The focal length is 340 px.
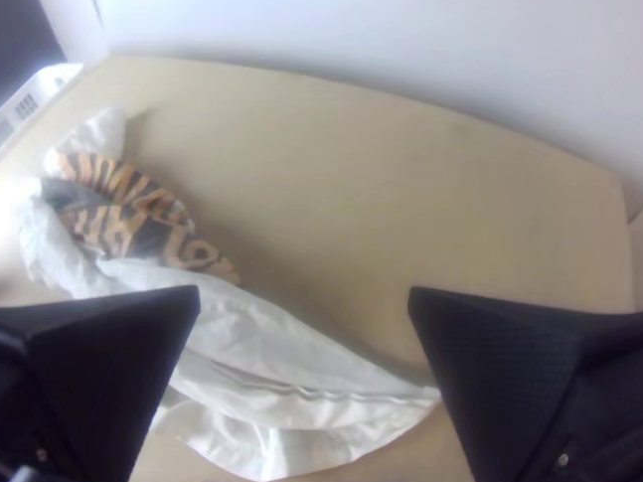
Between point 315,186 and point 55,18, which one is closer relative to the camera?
point 315,186

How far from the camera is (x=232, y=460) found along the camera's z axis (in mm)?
264

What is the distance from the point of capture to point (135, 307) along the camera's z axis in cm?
7.2

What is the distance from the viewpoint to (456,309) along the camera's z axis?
0.082 m

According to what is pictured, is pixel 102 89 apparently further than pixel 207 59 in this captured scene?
No

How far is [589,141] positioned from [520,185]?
37.7 cm

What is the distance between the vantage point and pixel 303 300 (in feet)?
1.146

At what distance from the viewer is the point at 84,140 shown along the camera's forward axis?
440mm

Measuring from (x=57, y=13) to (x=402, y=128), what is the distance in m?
1.683

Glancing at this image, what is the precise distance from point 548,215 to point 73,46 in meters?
1.907

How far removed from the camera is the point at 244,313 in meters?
0.300

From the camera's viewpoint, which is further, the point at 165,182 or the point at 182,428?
the point at 165,182

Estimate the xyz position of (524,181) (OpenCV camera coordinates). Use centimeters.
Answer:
(28.6, -7.7, 41.5)

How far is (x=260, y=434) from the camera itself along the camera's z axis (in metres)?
0.275

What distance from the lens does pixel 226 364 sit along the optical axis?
0.931 ft

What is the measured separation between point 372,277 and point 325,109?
0.936 feet

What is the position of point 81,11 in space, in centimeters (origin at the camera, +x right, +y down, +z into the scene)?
(-97.6, -91.0, 89.0)
